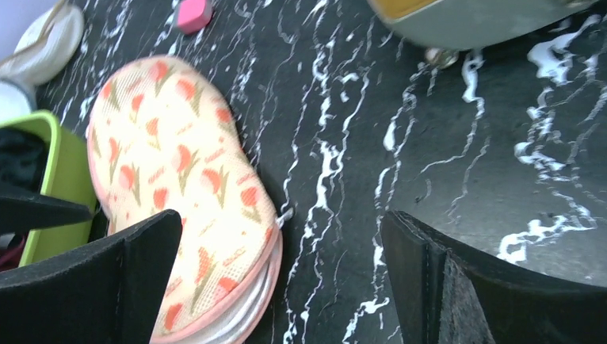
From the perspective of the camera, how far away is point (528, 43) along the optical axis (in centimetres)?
26.8

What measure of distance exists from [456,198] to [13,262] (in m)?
0.436

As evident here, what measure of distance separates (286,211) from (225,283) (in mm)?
88

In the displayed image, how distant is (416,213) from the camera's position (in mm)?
267

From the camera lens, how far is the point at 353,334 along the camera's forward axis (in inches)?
10.24

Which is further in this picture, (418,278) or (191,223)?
(191,223)

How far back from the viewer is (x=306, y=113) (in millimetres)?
343

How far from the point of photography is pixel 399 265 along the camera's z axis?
125mm

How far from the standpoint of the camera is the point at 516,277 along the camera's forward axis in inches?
2.92

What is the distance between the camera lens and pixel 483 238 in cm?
24.1

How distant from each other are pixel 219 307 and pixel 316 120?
0.615 feet

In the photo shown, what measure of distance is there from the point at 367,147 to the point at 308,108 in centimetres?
7.7

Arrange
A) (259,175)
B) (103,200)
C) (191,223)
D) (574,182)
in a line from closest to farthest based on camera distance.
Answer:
(574,182) < (191,223) < (259,175) < (103,200)

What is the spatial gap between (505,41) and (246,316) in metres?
0.300

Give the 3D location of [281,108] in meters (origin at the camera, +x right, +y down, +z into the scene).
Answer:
(-0.023, -0.066, 0.359)

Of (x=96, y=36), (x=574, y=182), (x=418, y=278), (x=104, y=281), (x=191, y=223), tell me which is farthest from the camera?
(x=96, y=36)

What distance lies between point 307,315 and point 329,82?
217mm

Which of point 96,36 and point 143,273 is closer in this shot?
point 143,273

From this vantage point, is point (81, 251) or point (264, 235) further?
point (264, 235)

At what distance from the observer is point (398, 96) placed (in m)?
0.304

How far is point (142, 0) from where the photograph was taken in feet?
1.841

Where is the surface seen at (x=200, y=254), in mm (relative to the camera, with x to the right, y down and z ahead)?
(-87, 69, 285)

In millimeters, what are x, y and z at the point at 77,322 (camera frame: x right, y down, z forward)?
(-51, 34, 75)
